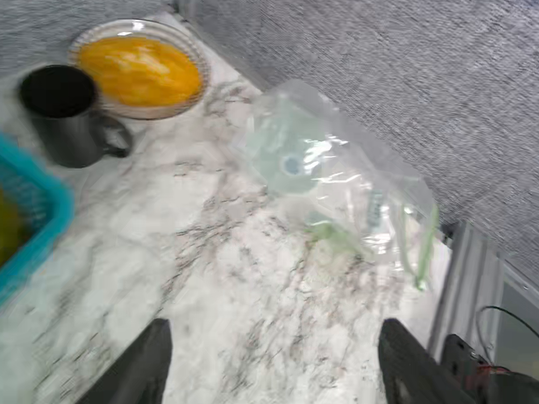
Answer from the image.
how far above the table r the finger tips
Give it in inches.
11.5
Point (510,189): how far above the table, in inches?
4.2
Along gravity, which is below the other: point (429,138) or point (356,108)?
point (356,108)
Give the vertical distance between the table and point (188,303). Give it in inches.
0.0
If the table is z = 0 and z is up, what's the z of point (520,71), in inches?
9.5
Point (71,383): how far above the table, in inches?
0.0
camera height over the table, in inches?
15.5
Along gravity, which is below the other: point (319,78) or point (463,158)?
point (319,78)
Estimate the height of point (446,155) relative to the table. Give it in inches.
3.3
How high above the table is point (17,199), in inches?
2.7
